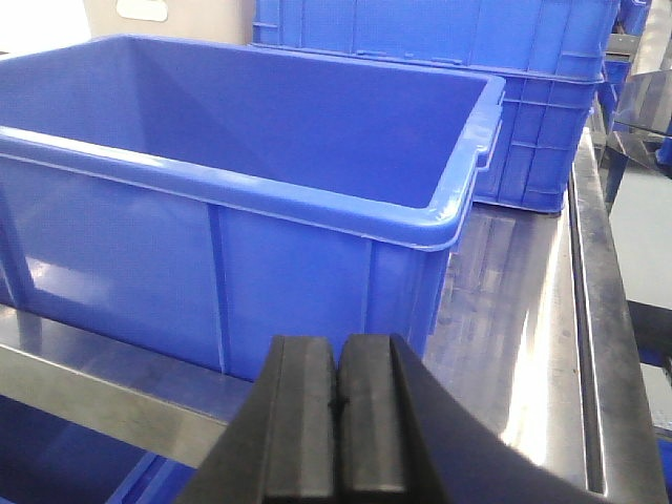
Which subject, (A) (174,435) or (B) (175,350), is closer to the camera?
(A) (174,435)

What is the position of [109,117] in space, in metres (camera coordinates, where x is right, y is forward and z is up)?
(-0.278, 0.647, 0.149)

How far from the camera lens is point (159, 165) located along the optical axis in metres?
0.30

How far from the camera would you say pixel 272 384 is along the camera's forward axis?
9.6cm

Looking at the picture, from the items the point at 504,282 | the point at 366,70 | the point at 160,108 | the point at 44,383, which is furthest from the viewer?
the point at 160,108

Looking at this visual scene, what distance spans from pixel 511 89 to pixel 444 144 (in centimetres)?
10.1

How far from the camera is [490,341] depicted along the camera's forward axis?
431 mm

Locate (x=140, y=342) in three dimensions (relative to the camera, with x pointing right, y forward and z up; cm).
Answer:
(-14.5, 39.1, -7.9)

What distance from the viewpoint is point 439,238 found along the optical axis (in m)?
0.26

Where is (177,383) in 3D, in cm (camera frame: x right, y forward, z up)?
(-10.5, 35.0, -9.9)

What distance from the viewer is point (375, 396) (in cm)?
9.5

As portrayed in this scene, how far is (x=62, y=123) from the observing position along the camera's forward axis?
582 millimetres

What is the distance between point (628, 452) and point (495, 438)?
0.30 metres

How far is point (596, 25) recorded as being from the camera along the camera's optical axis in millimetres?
537

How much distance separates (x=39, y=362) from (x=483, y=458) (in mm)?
381

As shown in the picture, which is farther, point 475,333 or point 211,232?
point 475,333

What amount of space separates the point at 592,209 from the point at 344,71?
33.4 cm

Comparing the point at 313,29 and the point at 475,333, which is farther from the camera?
the point at 313,29

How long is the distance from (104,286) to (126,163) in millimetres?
117

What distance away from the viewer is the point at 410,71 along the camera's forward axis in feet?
1.81

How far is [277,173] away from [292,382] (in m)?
0.58

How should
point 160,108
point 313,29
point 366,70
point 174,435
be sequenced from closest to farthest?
point 174,435 → point 366,70 → point 313,29 → point 160,108

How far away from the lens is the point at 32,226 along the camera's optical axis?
37.5cm
